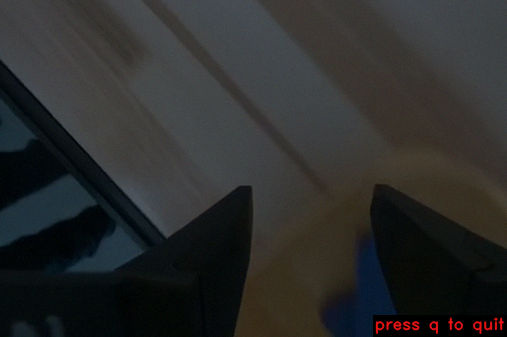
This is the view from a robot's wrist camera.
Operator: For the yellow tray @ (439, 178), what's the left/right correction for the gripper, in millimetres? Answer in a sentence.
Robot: The side-to-side move that centers the gripper on the yellow tray @ (439, 178) is 70mm right.
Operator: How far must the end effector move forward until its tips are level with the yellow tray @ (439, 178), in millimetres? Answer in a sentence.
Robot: Along where the gripper points, the separation between its tips and the yellow tray @ (439, 178) is 64mm.
